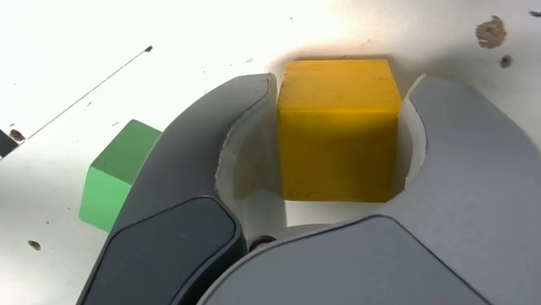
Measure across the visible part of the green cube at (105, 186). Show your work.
Physical size ≈ 5.5 cm
Edge pixels: (87, 222), (139, 122)
Apparent size = √((139 − 87)² + (222 − 122)²) = 113 px
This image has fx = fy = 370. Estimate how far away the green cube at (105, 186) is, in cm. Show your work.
Distance from the camera = focal length × physical size ÷ apparent size = 370 × 5.5 ÷ 113 = 18.0 cm
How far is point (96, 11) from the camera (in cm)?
16.8
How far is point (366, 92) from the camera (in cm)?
12.3
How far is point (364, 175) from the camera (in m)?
0.121
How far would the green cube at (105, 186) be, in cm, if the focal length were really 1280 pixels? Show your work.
Distance from the camera = focal length × physical size ÷ apparent size = 1280 × 5.5 ÷ 113 = 62.3 cm
